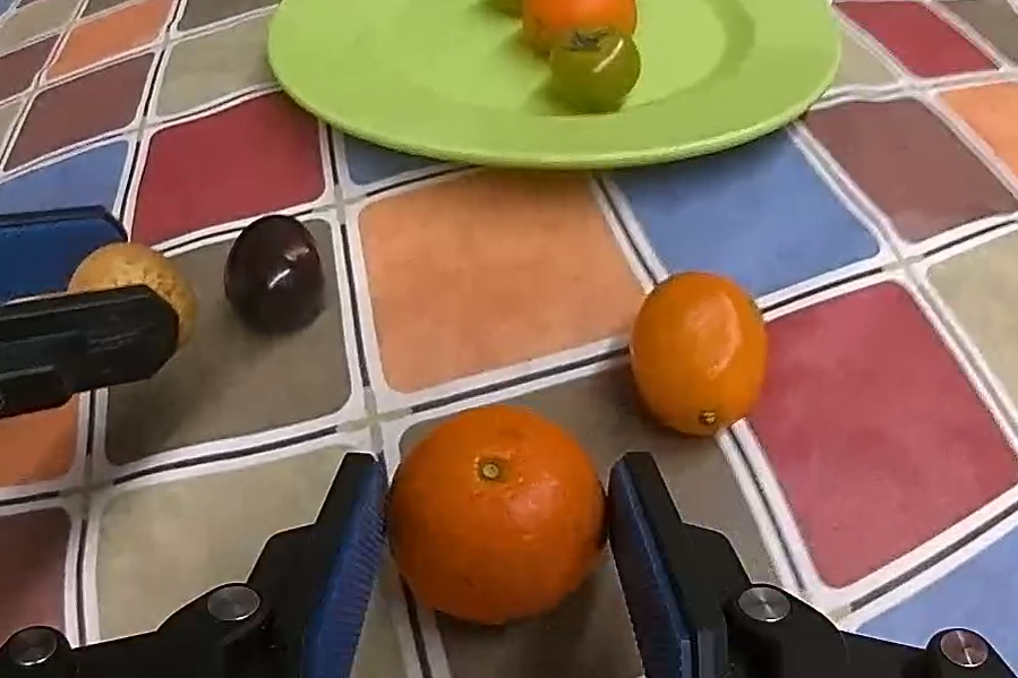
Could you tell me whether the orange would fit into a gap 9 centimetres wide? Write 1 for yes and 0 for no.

1

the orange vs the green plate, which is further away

Checking the orange against the green plate, the farther from the camera turns out to be the green plate.

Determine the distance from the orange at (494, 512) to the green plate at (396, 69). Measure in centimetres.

The direct distance between the orange and the green plate works out to 18.2 centimetres.

